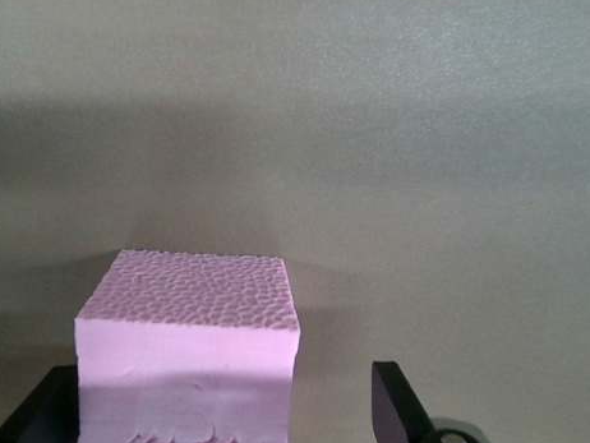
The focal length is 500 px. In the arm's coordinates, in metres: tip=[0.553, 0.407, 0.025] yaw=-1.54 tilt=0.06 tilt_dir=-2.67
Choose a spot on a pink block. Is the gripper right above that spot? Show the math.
Pink block: at (187, 337)
Going straight down, the gripper lands at: (226, 372)
Offset right in the picture ≈ -0.008 m
Offset up in the picture ≈ 0.029 m
Picture right, in the arm's axes = (cos(yaw), sin(yaw)) = (cos(-1.54), sin(-1.54)) = (0.031, -1.000)
Picture up, in the arm's axes = (-sin(yaw), cos(yaw)) = (1.000, 0.031)
Move = offset right × picture right + offset up × picture up = -0.008 × (0.031, -1.000) + 0.029 × (1.000, 0.031) = (0.029, 0.009) m
Goal = tip + move = (0.553, 0.407) + (0.029, 0.009) = (0.582, 0.416) m
Distance to move = √(0.029² + 0.009²) = 0.030 m
Lined up (within 0.02 m)? 0.030 ≥ 0.02, so no
